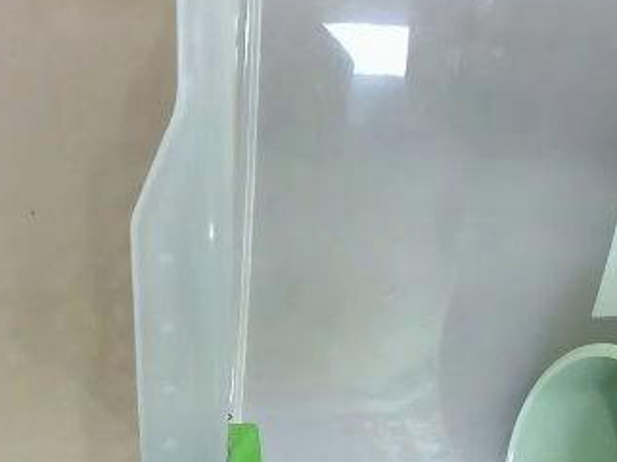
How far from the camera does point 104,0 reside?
14.3 cm

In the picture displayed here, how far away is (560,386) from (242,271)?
0.341 ft

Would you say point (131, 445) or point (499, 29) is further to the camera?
point (131, 445)

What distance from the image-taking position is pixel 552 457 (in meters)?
0.204

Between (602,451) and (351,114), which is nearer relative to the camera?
(351,114)

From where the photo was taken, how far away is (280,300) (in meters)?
0.181

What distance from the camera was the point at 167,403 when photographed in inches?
3.74

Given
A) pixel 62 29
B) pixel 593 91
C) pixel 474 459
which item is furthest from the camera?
pixel 474 459

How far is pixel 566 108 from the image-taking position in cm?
17.3

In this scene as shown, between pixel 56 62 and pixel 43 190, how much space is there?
3.2 centimetres

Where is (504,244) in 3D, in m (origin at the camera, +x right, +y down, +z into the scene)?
(0.054, 0.003, 0.185)

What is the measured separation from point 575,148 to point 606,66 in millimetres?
24

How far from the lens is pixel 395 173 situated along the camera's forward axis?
0.565 ft

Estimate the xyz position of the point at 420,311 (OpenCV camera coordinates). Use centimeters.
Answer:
(3.1, 2.2, 18.9)

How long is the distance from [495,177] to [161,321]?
4.44 inches

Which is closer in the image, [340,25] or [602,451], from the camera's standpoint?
[340,25]

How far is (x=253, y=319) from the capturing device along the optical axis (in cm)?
18.2

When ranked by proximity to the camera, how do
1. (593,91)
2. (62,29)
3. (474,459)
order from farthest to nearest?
(474,459) > (593,91) > (62,29)

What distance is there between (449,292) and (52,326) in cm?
10.8

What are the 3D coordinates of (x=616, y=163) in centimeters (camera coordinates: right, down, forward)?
(8.7, -1.9, 18.2)

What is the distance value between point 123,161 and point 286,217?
4.2 cm

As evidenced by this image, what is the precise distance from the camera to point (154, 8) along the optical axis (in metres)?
0.146

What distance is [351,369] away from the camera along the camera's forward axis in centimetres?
19.3
